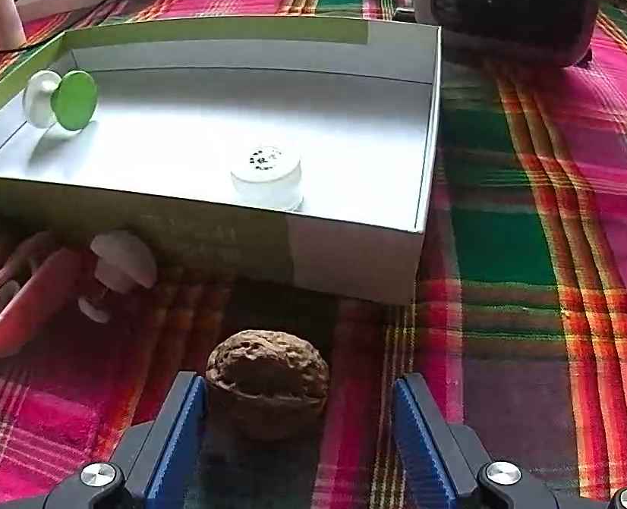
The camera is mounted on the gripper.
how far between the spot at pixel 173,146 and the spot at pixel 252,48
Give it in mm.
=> Approximately 82 millimeters.
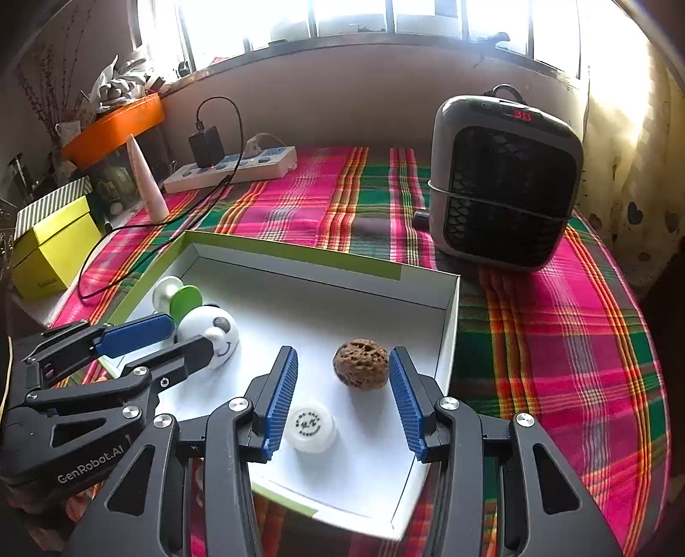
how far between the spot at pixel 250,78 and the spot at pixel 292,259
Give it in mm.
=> Approximately 449 millimeters.
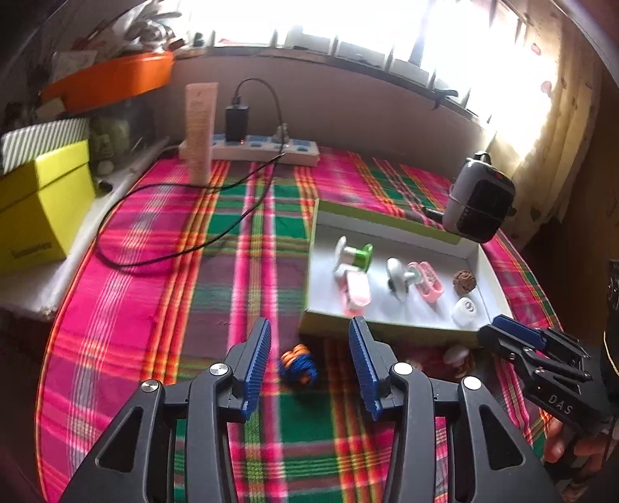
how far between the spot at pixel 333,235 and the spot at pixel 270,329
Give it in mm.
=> Approximately 177 millimeters.
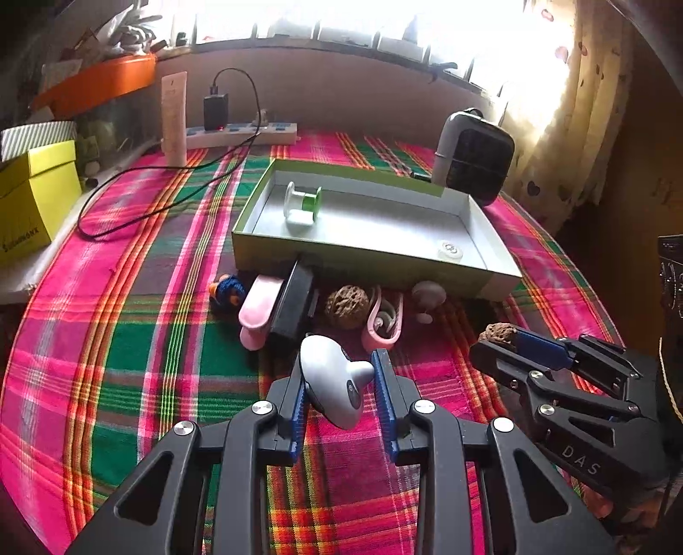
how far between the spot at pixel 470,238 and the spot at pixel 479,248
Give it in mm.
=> Approximately 23 millimeters.
